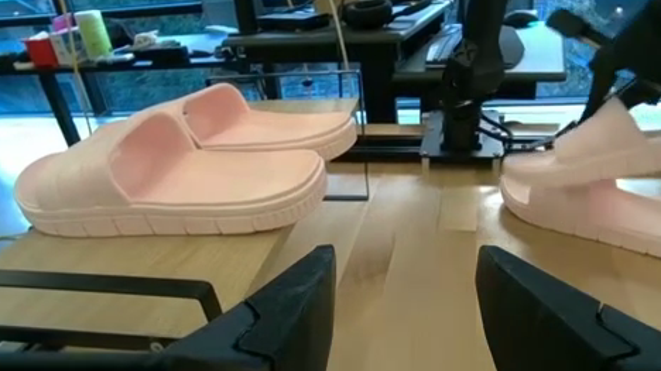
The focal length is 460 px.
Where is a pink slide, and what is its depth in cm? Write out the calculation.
Position in the image: (132, 184)
Opposite edges: (18, 176), (323, 170)
Apparent span = sqrt((323 - 18)^2 + (176 - 170)^2) = 305 px
Real span ≈ 21.8 cm
Depth = focal length * real span / apparent span = 460 * 21.8 / 305 = 32.9 cm
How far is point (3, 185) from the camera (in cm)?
310.5
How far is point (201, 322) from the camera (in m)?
0.225
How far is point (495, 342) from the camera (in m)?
0.094
